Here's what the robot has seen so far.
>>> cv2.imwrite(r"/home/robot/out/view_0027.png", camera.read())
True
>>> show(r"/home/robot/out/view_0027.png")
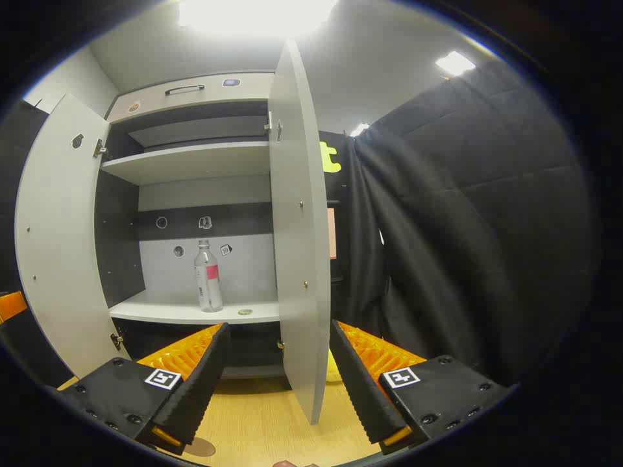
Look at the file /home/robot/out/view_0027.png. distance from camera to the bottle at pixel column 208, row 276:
0.429 m
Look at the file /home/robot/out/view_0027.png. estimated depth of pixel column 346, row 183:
1.259 m
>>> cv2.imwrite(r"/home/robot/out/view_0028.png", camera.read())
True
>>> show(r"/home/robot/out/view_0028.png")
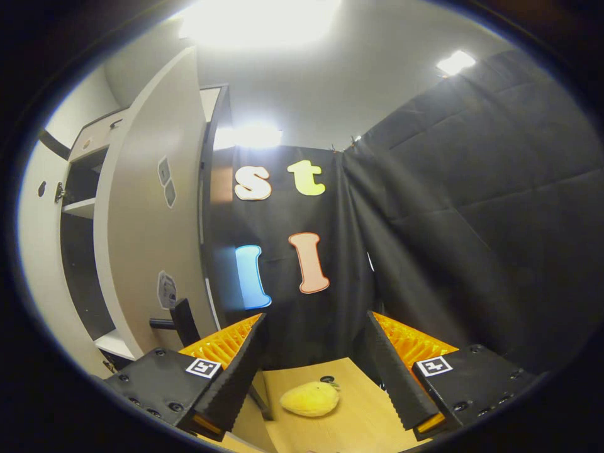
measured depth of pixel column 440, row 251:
0.592 m
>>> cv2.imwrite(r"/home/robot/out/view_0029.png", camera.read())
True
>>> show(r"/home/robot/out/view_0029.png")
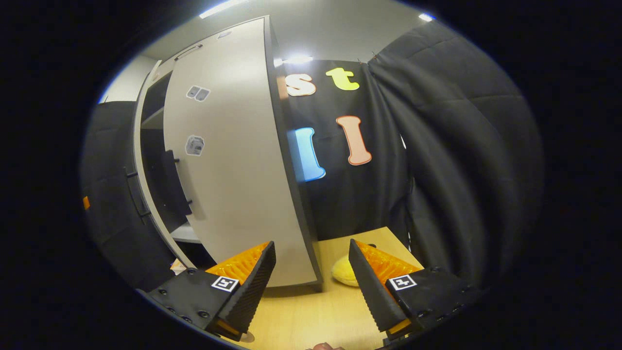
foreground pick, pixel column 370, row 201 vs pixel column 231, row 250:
pixel column 231, row 250
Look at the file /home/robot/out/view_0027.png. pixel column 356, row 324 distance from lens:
1.062 m
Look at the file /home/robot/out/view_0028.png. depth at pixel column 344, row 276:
0.983 m
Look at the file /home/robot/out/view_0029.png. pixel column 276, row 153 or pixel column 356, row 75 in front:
pixel column 276, row 153
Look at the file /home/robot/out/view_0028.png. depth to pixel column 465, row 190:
0.493 m
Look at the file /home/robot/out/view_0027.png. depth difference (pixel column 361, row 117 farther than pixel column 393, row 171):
0.353 m
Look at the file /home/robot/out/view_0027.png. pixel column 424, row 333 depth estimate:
0.786 m
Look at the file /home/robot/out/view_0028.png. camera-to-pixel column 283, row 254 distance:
0.880 m
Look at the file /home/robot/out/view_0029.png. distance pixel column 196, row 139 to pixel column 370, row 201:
0.923 m
